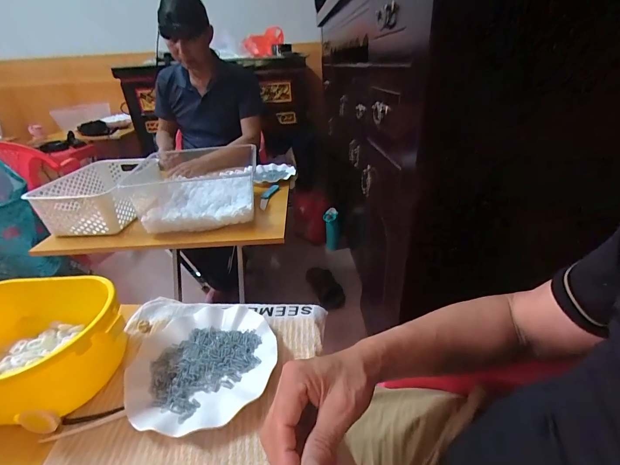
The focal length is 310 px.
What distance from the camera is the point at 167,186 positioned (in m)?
0.931

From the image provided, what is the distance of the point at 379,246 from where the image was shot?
1662 mm

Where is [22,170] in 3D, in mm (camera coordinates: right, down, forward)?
(-1155, -249, 1239)

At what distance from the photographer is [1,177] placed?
3.852 ft

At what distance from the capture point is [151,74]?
143.5 cm

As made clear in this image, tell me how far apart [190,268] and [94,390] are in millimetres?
929

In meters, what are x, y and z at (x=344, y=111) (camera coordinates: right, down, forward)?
(0.135, -0.481, 1.228)

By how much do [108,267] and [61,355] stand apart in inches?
58.41

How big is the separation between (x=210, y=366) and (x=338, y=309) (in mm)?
1503

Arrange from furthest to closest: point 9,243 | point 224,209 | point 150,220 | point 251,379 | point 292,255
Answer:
1. point 292,255
2. point 9,243
3. point 224,209
4. point 150,220
5. point 251,379

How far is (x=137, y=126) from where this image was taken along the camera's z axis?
5.605 feet

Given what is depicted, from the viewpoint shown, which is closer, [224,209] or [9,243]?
[224,209]

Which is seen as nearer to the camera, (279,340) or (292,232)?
(279,340)

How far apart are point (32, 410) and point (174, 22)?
109.7cm

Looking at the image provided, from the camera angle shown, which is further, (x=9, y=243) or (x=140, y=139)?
(x=140, y=139)

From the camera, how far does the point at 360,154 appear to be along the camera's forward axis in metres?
1.107

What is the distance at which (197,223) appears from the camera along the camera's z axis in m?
0.737

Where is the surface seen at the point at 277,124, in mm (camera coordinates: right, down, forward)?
(-190, -623, 1792)

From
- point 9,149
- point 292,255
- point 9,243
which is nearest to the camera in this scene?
point 9,243

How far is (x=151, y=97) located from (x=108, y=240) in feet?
3.561

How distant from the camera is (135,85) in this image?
149.4cm

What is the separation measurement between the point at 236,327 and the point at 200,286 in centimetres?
94.0

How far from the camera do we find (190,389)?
0.380 meters
